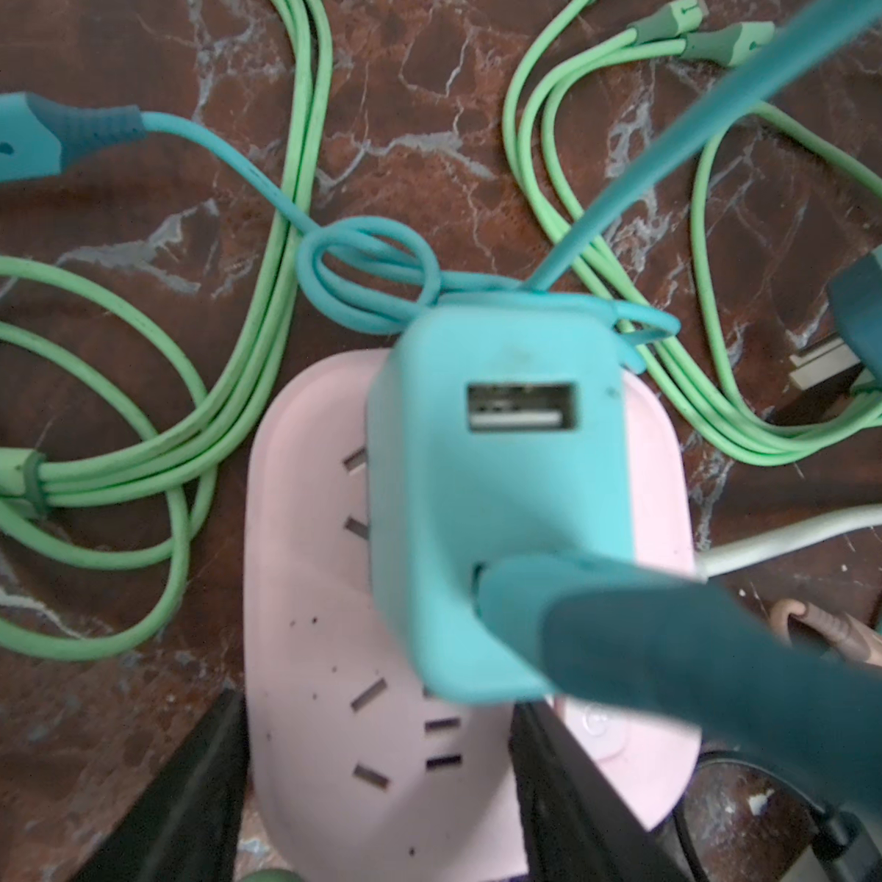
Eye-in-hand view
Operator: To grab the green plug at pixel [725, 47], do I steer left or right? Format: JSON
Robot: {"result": "right"}
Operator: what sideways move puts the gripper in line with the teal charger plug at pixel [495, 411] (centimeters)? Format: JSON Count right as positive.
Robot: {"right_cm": 1.3}
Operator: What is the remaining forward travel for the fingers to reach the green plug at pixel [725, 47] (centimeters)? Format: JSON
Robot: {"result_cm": 13.3}
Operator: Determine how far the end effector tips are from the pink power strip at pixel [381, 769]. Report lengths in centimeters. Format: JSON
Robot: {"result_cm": 0.7}
